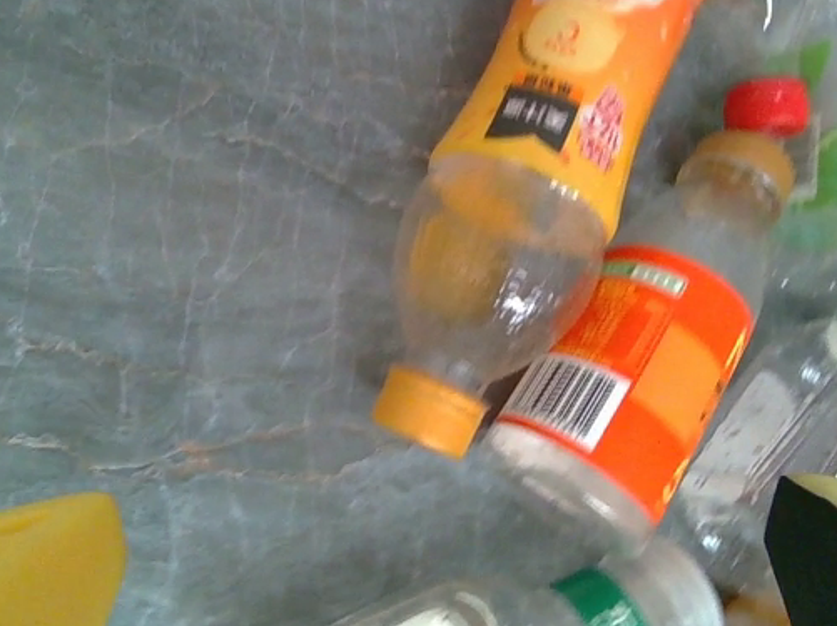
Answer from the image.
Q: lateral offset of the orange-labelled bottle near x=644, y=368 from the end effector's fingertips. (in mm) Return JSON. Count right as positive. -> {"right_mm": 59}
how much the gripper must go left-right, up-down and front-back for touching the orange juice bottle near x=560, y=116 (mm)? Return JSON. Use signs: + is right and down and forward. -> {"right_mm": 33, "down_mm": -30, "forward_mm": 117}
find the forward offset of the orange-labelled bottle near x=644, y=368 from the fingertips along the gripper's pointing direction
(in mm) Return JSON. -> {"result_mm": 93}
